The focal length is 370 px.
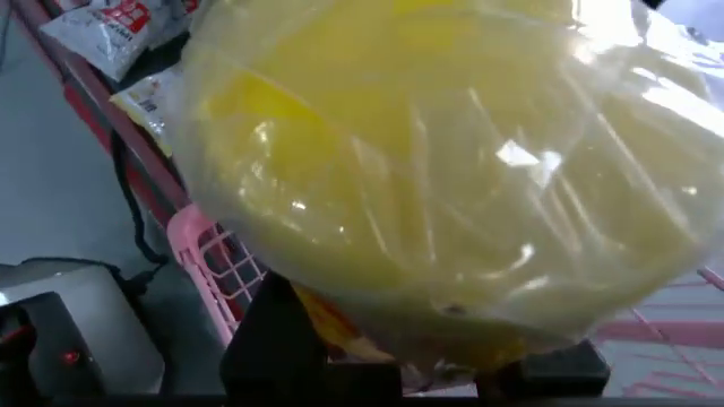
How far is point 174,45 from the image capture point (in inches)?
23.36

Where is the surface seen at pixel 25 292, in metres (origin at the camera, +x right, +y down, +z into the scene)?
(-0.657, 0.176, 0.718)

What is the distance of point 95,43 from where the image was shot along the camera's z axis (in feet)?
1.74

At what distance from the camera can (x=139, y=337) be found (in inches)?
28.82

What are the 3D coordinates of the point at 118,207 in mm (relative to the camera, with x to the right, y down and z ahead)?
(-659, 13, 998)

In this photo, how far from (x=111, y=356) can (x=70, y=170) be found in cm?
60.3

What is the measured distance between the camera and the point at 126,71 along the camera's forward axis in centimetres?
55.6

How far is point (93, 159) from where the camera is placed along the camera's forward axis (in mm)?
1043

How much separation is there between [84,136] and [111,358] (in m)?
0.69

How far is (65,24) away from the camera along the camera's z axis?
535 millimetres

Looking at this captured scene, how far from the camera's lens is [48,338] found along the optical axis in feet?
2.31

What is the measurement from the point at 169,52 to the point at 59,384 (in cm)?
63.8

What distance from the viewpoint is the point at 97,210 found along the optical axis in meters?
0.99

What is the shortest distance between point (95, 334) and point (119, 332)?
0.138ft

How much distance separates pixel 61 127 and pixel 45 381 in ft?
2.45

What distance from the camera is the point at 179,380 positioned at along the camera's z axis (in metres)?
0.81

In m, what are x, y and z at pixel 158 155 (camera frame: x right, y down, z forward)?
(-0.282, -0.066, 0.514)

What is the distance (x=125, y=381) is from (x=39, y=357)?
0.540 ft
